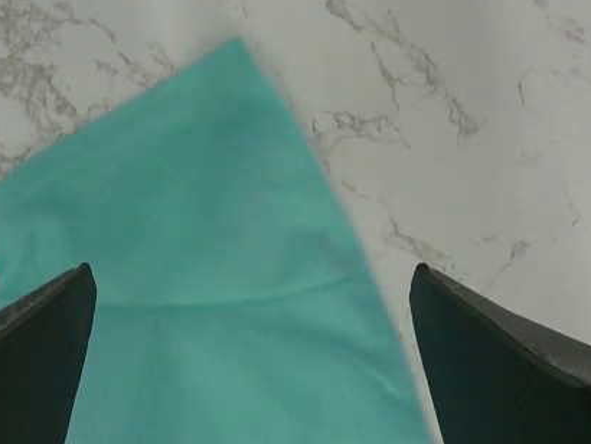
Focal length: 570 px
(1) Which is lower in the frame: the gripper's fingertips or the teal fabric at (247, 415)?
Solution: The teal fabric at (247, 415) is lower in the frame.
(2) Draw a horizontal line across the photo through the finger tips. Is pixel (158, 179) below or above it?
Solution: Pixel (158, 179) appears above the finger tips in the photo.
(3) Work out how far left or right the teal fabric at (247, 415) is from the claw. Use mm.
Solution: Seen from the wrist camera, the teal fabric is offset from the fingertips by 4 mm to the left.
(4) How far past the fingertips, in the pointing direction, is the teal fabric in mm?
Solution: The forward offset of the teal fabric from the gripper's fingertips along the tool axis is 24 mm.
